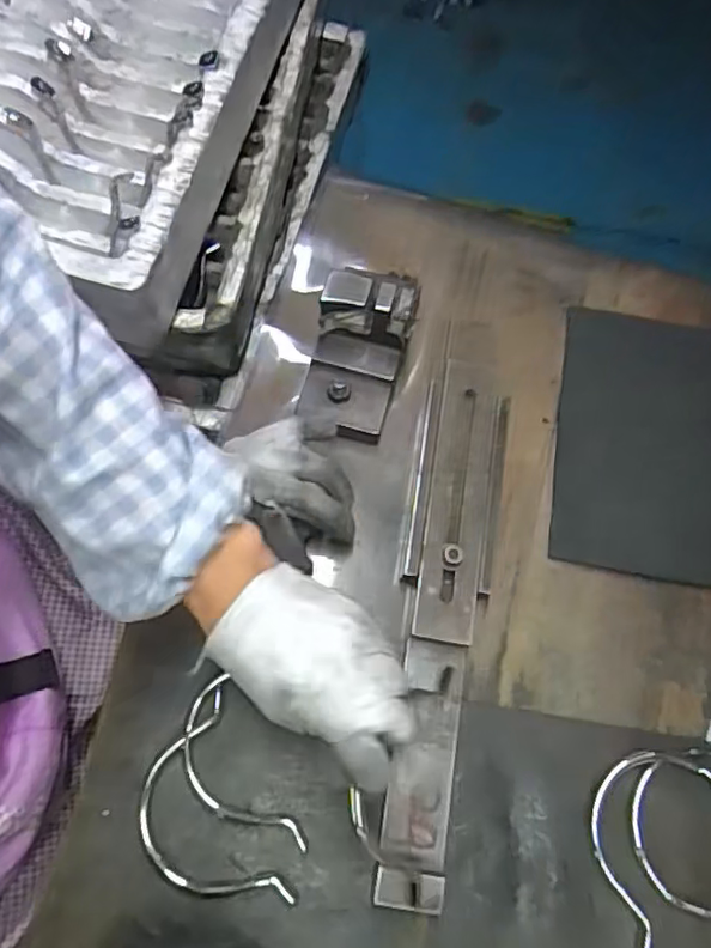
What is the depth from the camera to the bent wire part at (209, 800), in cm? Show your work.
Edge pixels: (195, 698), (296, 905)
Physical size parallel to the image plane ≈ 13.5 cm
Size in the image = √((296 − 195)² + (905 − 698)²) = 230 px
Focal length ≈ 710 px
Distance = focal length × physical size / size in the image = 710 × 13.5 / 230 = 41.7 cm
